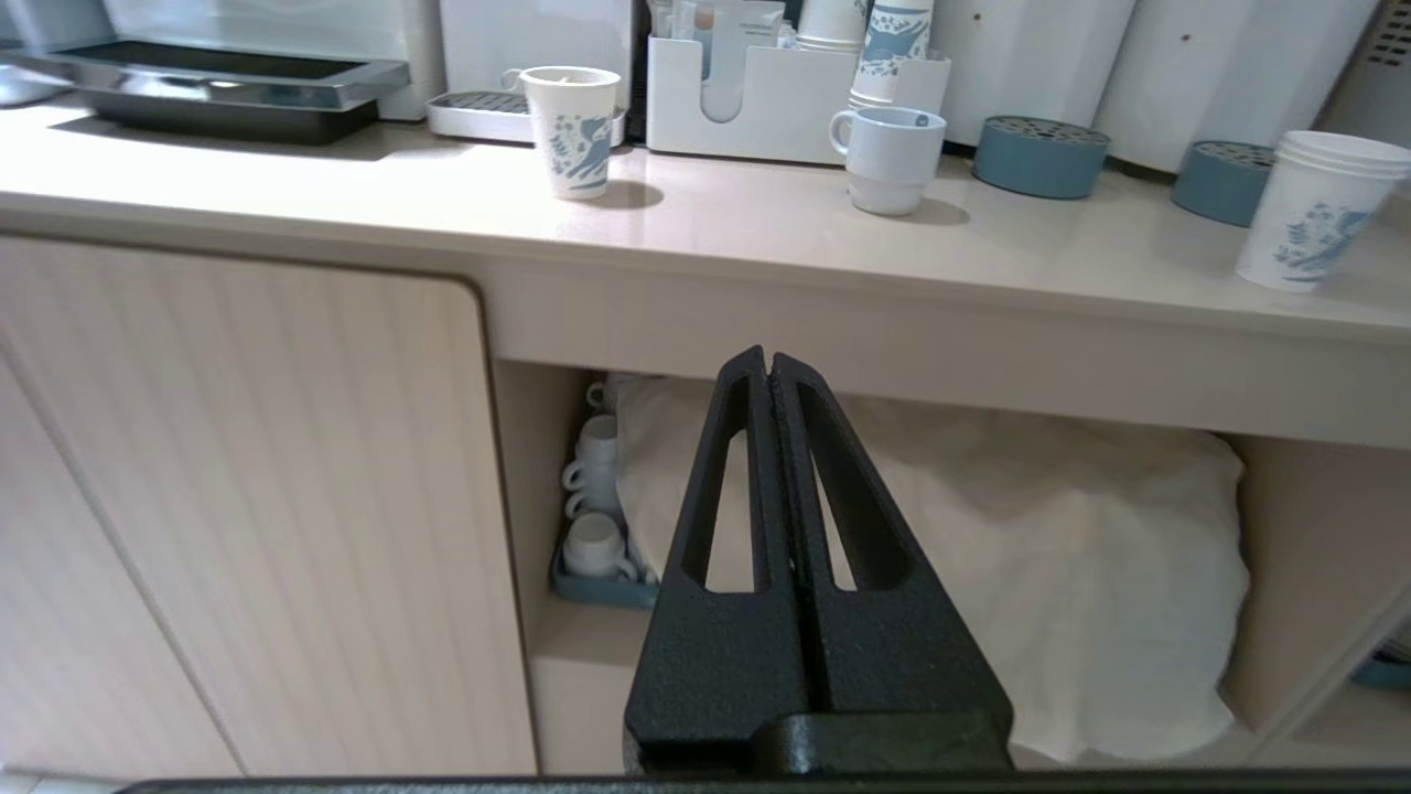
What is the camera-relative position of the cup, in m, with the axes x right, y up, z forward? [0.144, 0.199, 0.568]
